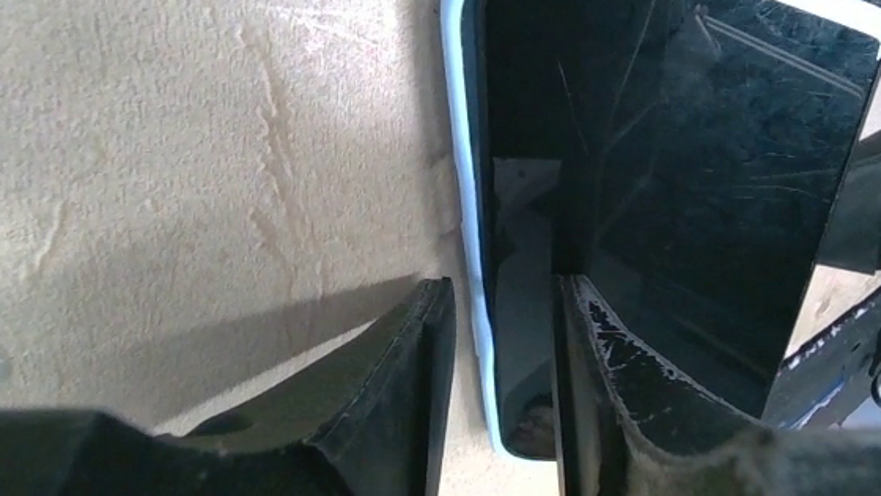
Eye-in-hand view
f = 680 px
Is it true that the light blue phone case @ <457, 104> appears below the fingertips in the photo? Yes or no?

No.

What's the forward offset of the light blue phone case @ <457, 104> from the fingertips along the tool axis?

0.014 m.

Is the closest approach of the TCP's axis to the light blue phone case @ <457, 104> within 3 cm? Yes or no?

No.

